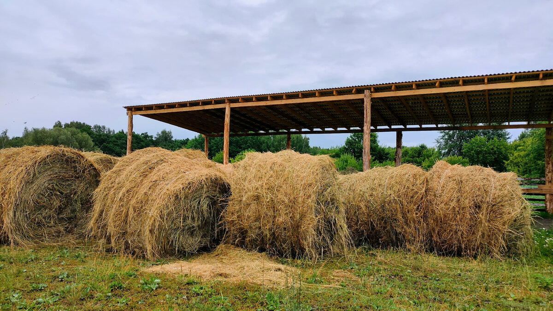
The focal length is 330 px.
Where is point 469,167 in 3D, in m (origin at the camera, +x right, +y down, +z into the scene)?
(4.00, 0.25, 6.84)

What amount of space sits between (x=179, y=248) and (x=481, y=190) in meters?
5.80

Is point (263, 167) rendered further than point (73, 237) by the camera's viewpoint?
No

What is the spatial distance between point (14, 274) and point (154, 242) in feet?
6.39

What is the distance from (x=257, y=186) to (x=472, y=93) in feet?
32.4

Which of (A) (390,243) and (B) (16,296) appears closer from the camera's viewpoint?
(B) (16,296)

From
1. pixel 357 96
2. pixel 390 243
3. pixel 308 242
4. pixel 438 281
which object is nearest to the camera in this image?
pixel 438 281

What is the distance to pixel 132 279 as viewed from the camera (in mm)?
4652

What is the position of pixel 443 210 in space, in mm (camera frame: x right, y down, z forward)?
(3221, 1069, 6402)

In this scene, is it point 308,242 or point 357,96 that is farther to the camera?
point 357,96

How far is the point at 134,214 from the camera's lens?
5980 millimetres

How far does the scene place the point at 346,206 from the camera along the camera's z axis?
7.08 metres

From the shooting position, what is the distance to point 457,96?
12531mm

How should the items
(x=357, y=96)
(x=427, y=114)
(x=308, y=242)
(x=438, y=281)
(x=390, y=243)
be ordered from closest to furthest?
(x=438, y=281), (x=308, y=242), (x=390, y=243), (x=357, y=96), (x=427, y=114)

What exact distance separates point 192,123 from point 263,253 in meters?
15.9

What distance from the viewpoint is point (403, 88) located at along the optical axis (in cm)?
1263

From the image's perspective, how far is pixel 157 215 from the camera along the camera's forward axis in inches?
223

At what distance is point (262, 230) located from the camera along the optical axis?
19.8 ft

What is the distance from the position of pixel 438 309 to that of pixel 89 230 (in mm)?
7541

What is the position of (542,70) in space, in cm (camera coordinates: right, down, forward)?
(785, -250, 978)

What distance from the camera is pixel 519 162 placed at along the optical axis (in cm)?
3734

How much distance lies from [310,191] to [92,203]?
5514 millimetres

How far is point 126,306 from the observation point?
12.3 feet
